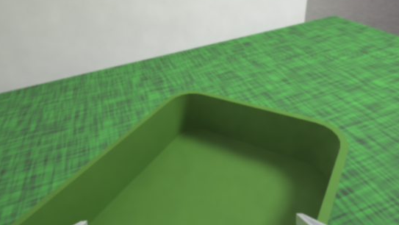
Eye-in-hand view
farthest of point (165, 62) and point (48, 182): point (165, 62)
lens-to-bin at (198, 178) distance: 272 mm
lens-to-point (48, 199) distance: 203 mm
